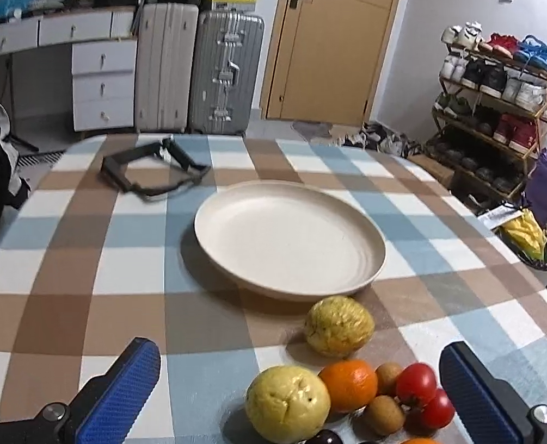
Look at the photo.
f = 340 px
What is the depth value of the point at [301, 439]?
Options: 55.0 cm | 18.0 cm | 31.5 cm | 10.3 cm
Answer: 18.0 cm
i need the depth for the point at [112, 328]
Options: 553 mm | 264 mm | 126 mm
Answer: 264 mm
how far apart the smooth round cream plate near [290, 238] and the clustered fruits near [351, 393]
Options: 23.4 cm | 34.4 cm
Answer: 23.4 cm
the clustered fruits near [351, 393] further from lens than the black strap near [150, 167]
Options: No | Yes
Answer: No
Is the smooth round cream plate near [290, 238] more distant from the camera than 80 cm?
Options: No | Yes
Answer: No
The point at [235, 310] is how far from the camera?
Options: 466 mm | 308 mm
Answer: 308 mm
